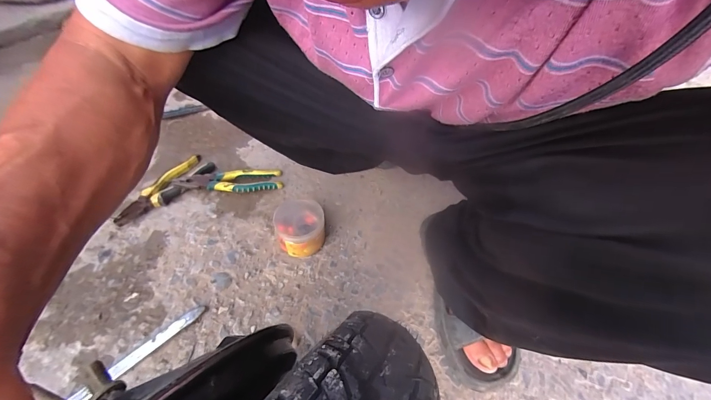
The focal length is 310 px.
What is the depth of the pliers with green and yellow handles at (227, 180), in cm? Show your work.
Edge pixels: (171, 182), (282, 183)
Actual size ≈ 21.7 cm
Size in pixels = sqrt((282 - 171)^2 + (183 - 182)^2) = 111 px
Depth = focal length * actual size / size in pixels = 310 * 21.7 / 111 = 60.6 cm
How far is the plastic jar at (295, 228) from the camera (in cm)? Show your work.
Edge pixels: (298, 199), (298, 257)
Actual size ≈ 10.0 cm
Size in pixels = 257 - 199 = 58 px
Depth = focal length * actual size / size in pixels = 310 * 10.0 / 58 = 53.4 cm
